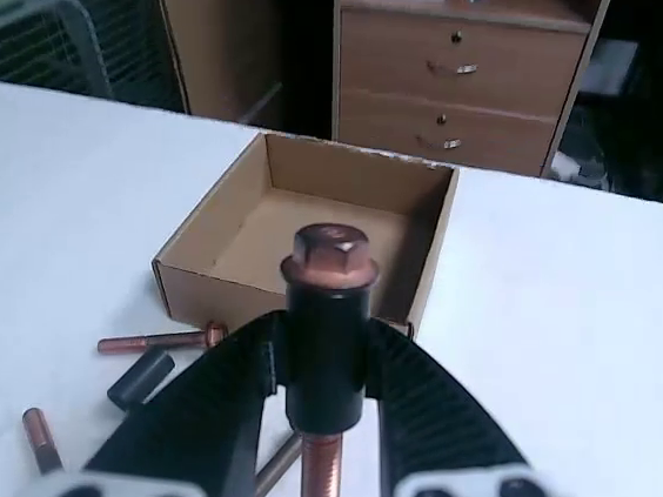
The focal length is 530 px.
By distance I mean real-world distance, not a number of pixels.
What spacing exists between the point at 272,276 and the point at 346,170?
0.101m

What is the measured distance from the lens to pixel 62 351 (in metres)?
0.316

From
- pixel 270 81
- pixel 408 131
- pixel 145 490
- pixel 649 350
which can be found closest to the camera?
pixel 145 490

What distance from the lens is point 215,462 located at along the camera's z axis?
0.083m

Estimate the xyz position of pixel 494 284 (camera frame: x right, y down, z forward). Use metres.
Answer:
(0.111, 0.025, 0.359)

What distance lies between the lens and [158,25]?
1.062 metres

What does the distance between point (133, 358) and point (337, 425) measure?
215 millimetres

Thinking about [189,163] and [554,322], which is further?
[189,163]

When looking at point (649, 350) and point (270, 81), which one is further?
point (270, 81)

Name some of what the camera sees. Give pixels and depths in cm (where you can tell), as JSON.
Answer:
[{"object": "bolt", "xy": [332, 256], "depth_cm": 11.5}, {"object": "black sleeve", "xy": [327, 357], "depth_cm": 12.3}, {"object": "open cardboard box", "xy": [308, 217]}]

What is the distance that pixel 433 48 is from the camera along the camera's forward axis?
1.074 metres

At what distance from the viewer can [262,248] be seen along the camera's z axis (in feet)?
1.250

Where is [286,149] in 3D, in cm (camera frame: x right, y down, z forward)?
(-3.4, -7.5, 40.5)

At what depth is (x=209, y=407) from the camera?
0.098 m

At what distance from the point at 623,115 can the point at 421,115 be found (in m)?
0.904

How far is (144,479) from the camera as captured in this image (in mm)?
78

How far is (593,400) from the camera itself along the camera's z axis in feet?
0.960

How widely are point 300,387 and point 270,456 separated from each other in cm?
15.8
